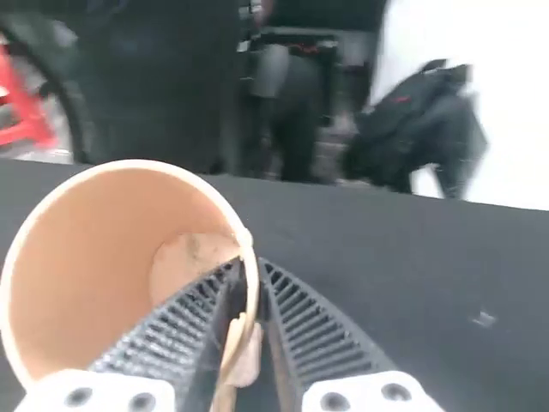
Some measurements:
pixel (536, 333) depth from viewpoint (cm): 37.8
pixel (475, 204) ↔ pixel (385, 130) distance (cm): 73.5
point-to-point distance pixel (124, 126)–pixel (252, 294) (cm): 76.6
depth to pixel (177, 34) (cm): 68.7
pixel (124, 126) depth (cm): 80.7
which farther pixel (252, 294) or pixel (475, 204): pixel (475, 204)
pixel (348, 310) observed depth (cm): 40.4
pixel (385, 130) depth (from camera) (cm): 117.3
